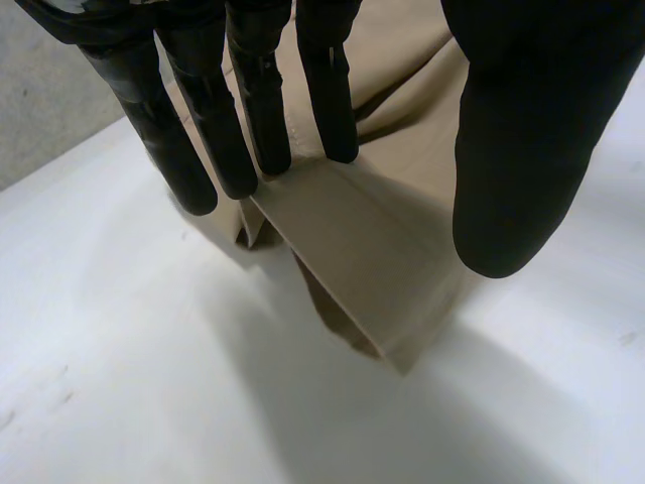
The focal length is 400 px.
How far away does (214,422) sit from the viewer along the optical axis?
0.578 ft

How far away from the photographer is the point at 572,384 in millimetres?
147

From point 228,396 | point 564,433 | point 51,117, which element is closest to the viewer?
point 564,433

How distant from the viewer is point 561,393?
5.74 inches

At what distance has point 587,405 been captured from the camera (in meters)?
0.141

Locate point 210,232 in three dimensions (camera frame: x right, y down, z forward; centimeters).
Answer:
(-7.9, -0.9, 27.7)

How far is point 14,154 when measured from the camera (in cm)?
63.2

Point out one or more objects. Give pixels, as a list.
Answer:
- leg hem (352,253)

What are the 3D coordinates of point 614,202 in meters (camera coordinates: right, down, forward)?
(0.145, -0.022, 0.196)

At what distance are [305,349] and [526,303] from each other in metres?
0.102

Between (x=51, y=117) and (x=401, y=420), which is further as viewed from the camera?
(x=51, y=117)

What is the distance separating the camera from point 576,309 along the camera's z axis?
0.165 meters

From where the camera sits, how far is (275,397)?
0.177 metres

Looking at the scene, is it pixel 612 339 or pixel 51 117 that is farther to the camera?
pixel 51 117

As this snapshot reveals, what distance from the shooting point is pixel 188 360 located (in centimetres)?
20.5

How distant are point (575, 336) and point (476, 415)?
53mm

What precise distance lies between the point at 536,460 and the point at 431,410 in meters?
0.038

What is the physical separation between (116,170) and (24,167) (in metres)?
0.301
